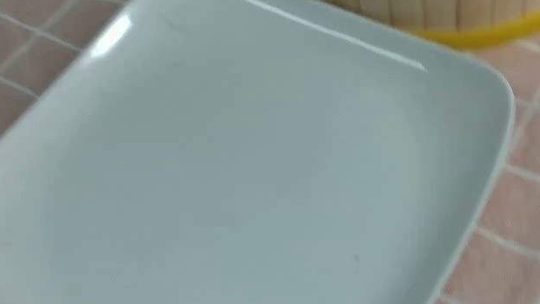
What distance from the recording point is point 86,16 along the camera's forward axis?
521 millimetres

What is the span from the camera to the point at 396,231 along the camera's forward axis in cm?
37.9

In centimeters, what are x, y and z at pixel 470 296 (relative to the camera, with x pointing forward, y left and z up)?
(35.6, -9.2, -6.7)

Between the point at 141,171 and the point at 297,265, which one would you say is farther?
the point at 141,171

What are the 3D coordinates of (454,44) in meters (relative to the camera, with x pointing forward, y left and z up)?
(0.443, -0.104, 0.061)

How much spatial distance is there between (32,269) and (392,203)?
7.17 inches

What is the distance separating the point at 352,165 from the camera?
0.407 metres

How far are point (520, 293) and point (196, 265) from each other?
0.514 ft

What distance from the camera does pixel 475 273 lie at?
0.362 meters

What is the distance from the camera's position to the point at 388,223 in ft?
1.255

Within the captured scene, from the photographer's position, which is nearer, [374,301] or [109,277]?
[374,301]

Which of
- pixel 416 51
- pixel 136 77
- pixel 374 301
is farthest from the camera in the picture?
pixel 136 77

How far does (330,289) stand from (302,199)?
2.12 inches

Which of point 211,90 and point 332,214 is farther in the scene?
point 211,90

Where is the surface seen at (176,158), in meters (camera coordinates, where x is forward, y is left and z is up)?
(0.433, 0.050, -0.004)

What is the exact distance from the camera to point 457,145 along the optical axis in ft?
1.300

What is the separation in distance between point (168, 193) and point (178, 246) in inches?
1.33

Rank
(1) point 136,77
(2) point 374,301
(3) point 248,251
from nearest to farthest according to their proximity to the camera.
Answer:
(2) point 374,301 → (3) point 248,251 → (1) point 136,77

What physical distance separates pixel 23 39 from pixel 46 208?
139 mm

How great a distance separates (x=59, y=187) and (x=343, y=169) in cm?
15.2

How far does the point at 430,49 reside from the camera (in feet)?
1.383

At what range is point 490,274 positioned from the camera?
1.182 ft

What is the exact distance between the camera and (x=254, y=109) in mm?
443
